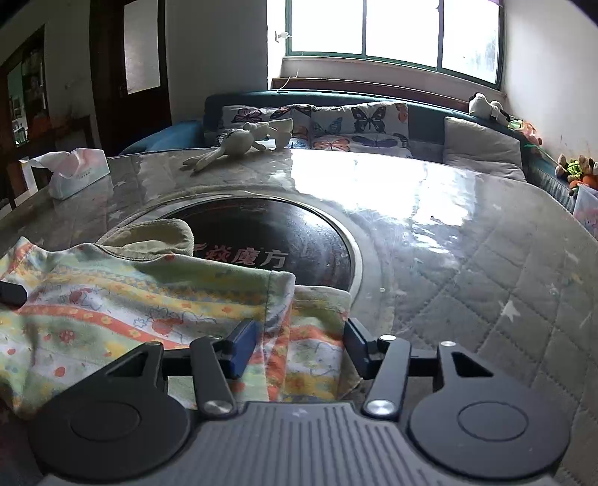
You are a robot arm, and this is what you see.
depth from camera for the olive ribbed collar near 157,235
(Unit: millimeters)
The estimated depth of the olive ribbed collar near 157,235 from the camera is 244 millimeters.
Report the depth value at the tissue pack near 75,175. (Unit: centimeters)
From the viewpoint of this photo, the tissue pack near 75,175 is 37.0 centimeters away.
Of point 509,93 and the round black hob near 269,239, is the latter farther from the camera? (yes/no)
no
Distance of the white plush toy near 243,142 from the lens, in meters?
The range from the camera to the white plush toy near 243,142 is 0.452 meters.
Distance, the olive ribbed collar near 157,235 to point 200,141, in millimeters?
The vector from the olive ribbed collar near 157,235 to point 200,141 has a length of 1630 millimeters.
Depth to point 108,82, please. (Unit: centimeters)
In this image, the depth of point 108,82 is roughly 170.7 centimeters.
